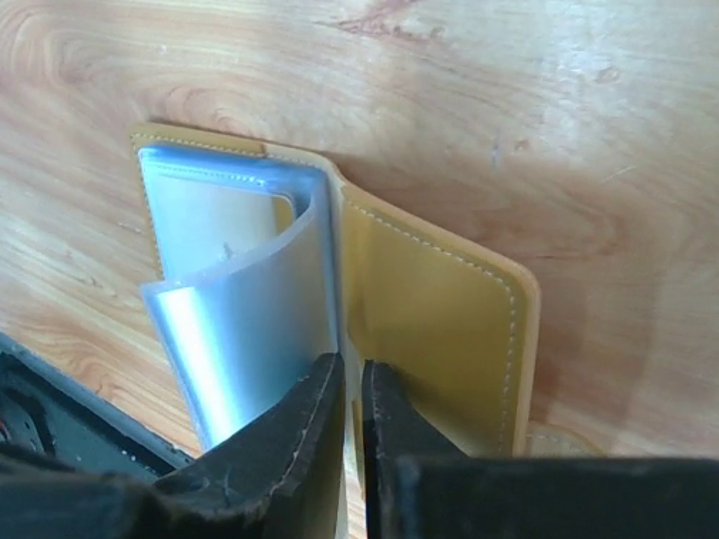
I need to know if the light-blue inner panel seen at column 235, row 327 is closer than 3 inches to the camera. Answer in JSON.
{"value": false}
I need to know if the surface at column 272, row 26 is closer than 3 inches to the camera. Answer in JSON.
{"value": false}
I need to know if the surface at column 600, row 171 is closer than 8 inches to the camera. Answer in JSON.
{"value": true}
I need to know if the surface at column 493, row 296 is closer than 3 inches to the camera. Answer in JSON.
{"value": false}
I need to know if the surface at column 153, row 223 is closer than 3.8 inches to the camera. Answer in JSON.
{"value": false}
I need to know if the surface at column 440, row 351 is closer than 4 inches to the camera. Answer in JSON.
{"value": false}
